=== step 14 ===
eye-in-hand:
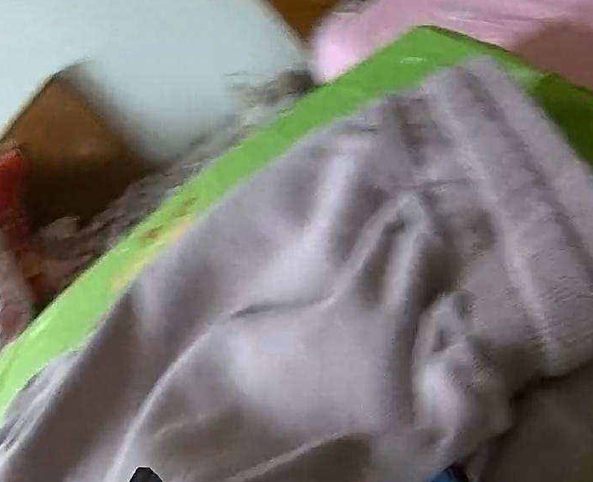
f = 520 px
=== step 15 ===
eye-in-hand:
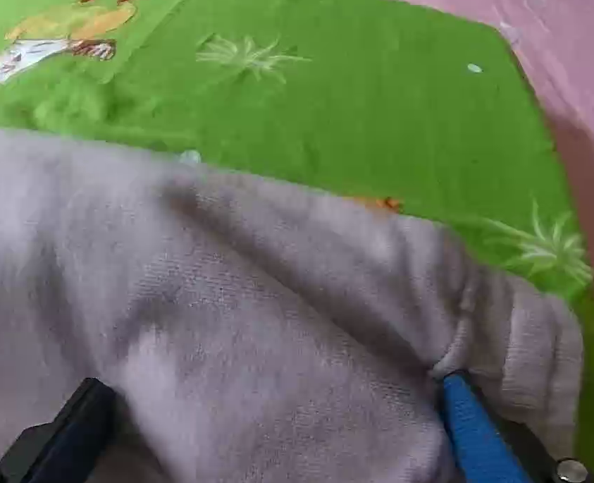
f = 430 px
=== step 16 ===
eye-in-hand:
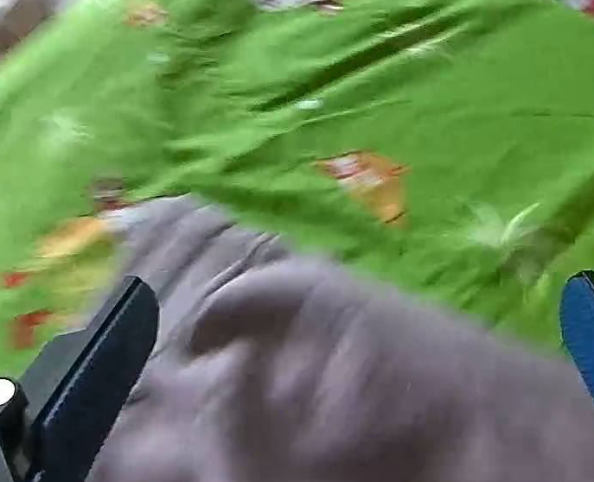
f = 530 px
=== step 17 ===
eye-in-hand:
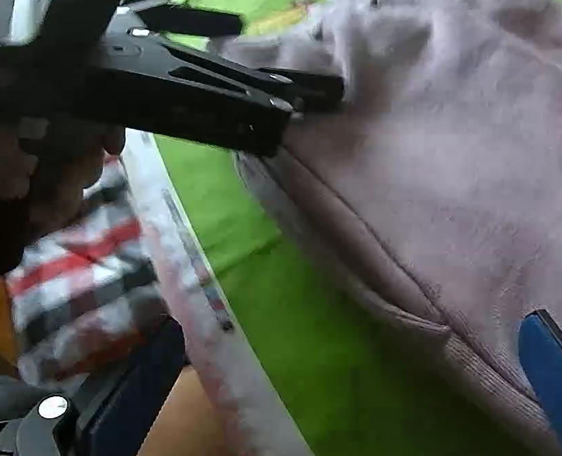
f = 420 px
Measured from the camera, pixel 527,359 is 8.9 cm away.
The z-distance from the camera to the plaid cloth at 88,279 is 50.8 cm.
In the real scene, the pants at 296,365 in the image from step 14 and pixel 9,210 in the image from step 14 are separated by 161.1 cm, point to point.
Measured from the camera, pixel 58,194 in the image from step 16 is 35.9 cm away.
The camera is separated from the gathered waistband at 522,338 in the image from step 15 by 11.4 cm.
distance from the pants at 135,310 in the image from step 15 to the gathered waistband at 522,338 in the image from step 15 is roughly 10.8 cm
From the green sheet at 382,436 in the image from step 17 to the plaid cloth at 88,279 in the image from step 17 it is 46.9 cm.
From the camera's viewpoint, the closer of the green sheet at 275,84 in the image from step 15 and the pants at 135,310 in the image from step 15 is the pants.
